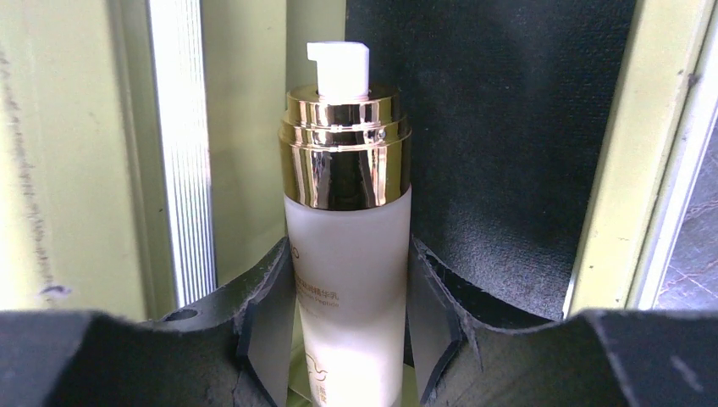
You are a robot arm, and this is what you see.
Input: What's the z-distance of the point at (x=529, y=48) from the camera?
(A) 27.4 centimeters (B) 14.8 centimeters
Output: B
Input: The point at (x=185, y=30) or the point at (x=600, y=21), farther from camera?
(A) the point at (x=185, y=30) (B) the point at (x=600, y=21)
Output: B
Input: the point at (x=229, y=199) further from lens than the point at (x=556, y=301)
(A) No (B) Yes
Output: A
Input: From where this photo was taken, how far away is the point at (x=417, y=312)?
(A) 29.5 centimeters (B) 11.7 centimeters (C) 18.6 centimeters
Output: B
